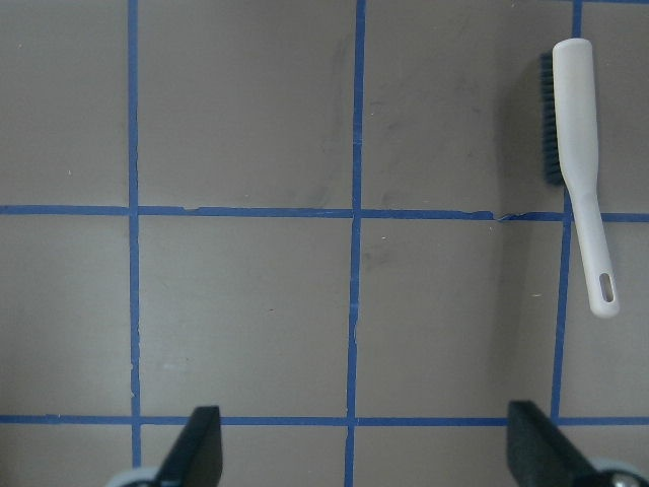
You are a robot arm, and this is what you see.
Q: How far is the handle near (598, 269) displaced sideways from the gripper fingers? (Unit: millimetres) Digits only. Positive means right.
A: 251
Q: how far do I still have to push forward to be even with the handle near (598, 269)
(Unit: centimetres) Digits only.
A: 29.5
